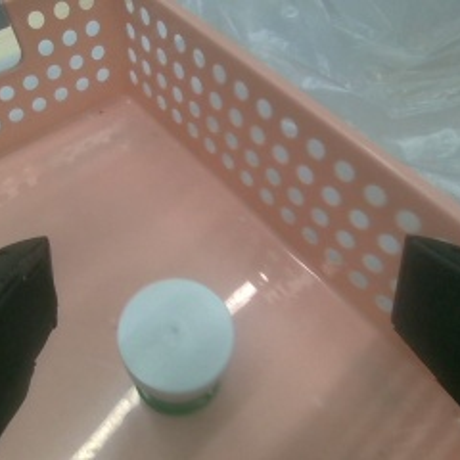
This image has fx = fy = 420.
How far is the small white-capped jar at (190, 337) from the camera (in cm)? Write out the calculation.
Actual size ≈ 4.0 cm
Edge pixels: (127, 370), (231, 317)
Apparent size = √((231 - 127)² + (370 - 317)²) = 117 px
Depth = focal length · actual size / apparent size = 420 · 4.0 / 117 = 14.4 cm
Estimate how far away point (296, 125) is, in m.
0.17
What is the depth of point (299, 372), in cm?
19.1
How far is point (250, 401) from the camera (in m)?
0.18
